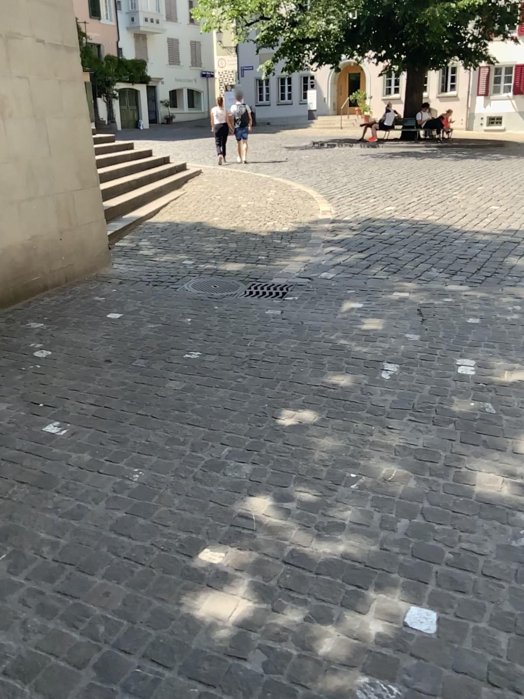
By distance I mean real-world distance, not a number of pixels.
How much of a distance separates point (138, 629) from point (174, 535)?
1.43 feet

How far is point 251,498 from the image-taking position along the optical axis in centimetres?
245

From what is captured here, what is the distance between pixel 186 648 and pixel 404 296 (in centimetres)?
355

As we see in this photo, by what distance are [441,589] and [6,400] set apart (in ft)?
7.35

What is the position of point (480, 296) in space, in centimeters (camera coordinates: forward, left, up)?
(487, -163, 40)

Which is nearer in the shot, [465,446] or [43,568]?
[43,568]

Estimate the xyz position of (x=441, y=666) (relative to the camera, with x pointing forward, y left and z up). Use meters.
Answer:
(1.72, -0.47, -0.83)

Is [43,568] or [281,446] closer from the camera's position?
[43,568]

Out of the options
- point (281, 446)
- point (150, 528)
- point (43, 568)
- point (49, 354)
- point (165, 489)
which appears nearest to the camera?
point (43, 568)

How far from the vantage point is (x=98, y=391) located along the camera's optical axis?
3.35 m

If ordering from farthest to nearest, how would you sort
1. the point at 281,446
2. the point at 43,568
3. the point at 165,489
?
the point at 281,446 → the point at 165,489 → the point at 43,568

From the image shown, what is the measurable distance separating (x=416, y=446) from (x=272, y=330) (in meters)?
1.62

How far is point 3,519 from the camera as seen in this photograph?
2289mm

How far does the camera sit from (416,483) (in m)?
2.56

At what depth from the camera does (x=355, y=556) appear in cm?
214

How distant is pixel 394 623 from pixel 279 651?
35 cm

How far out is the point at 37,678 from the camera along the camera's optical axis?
1.66 m

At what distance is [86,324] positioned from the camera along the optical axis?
4375mm

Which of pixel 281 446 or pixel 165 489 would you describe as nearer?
pixel 165 489

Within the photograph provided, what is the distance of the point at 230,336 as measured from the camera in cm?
414

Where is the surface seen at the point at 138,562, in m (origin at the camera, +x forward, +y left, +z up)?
(2.09, 0.40, -0.68)

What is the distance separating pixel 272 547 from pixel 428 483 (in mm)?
739

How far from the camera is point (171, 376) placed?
11.7 feet
